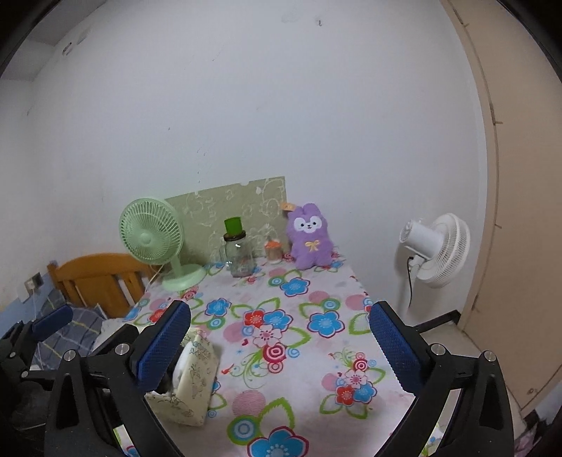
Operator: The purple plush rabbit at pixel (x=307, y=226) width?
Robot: 12.3 centimetres
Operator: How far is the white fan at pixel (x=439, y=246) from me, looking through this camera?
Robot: 62.0 centimetres
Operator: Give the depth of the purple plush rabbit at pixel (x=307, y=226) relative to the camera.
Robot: 69.5 centimetres
